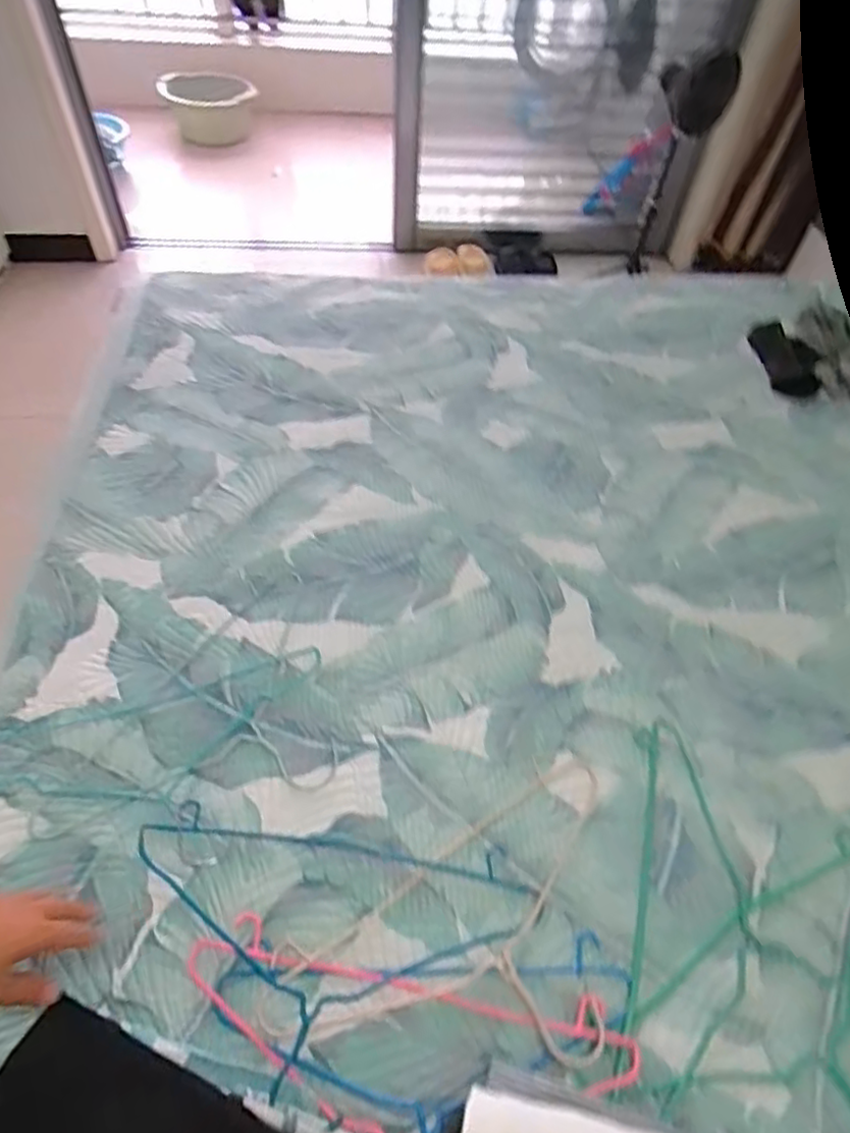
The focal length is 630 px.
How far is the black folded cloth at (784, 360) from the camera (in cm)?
117.4
